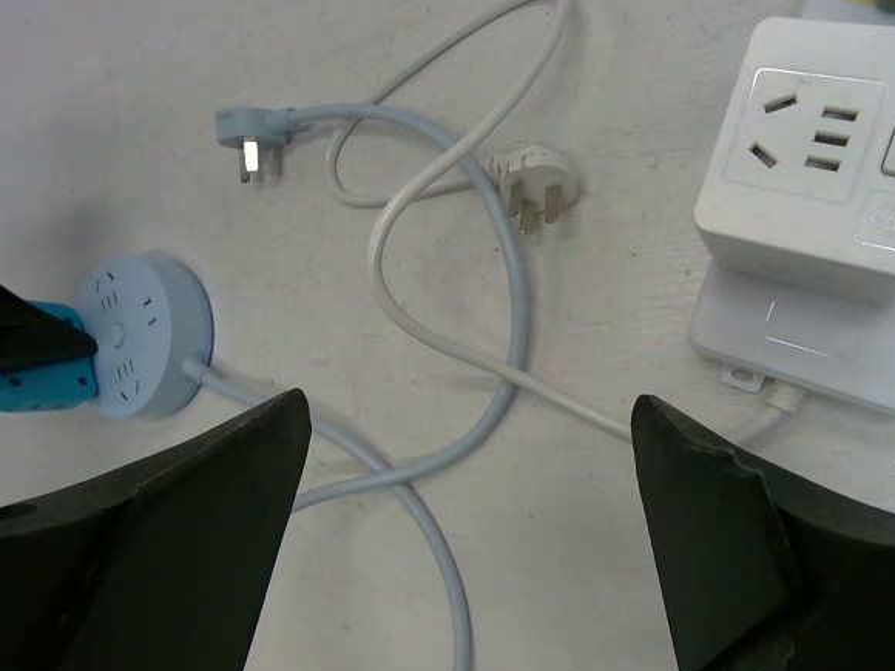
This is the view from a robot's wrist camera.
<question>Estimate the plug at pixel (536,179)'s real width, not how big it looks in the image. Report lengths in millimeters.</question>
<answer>32 mm</answer>
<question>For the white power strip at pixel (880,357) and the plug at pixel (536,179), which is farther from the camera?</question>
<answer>The plug</answer>
